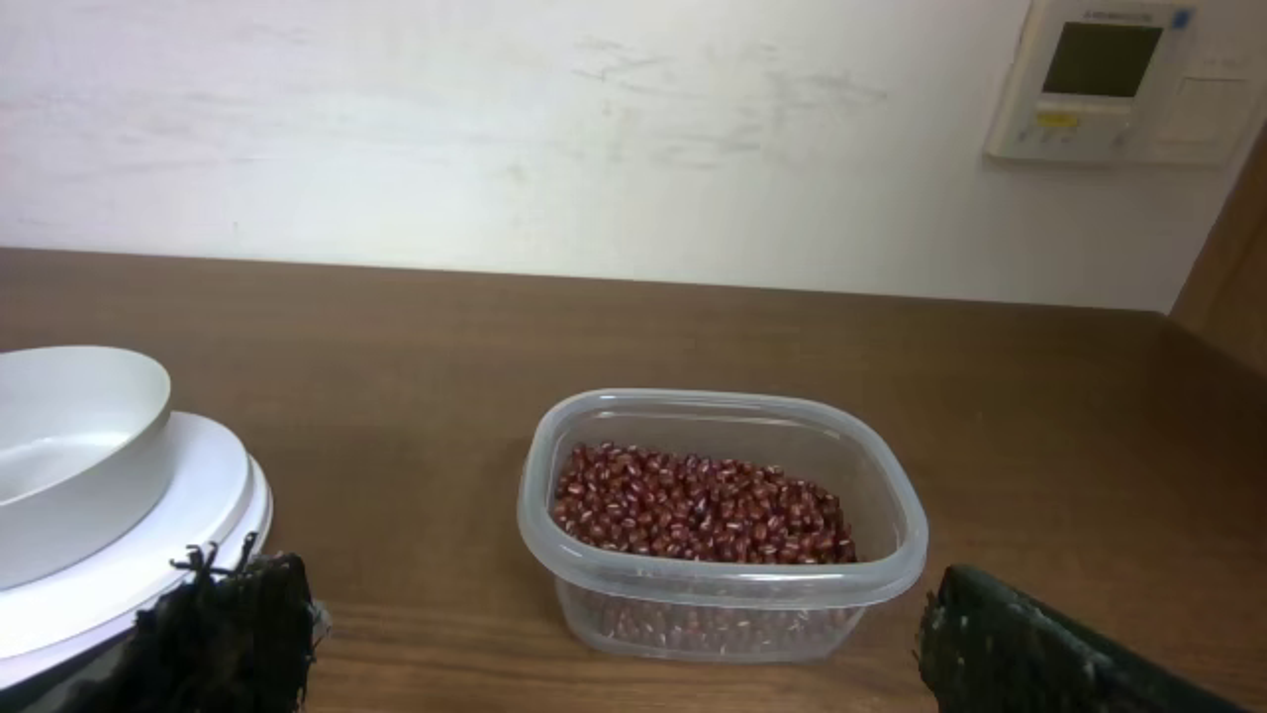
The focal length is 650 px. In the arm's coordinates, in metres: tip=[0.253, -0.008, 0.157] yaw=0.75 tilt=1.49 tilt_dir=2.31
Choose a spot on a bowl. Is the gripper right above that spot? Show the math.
Bowl: at (86, 395)
Where the gripper would land: below the image
Offset right in the image ≈ -0.251 m
Offset up in the image ≈ 0.186 m
Image right, in the arm's axes = (cos(yaw), sin(yaw)) = (cos(0.75), sin(0.75)) = (0.732, 0.682)
Image up, in the arm's axes = (-sin(yaw), cos(yaw)) = (-0.682, 0.732)
Move = offset right × image right + offset up × image up = -0.251 × (0.732, 0.682) + 0.186 × (-0.682, 0.732) = (-0.311, -0.035) m
New position = tip + move = (0.253, -0.008) + (-0.311, -0.035) = (-0.058, -0.043) m
Distance to move = √((-0.311)² + (-0.035)²) = 0.313 m
Lined up (within 0.02 m)? 0.313 ≥ 0.02, so no
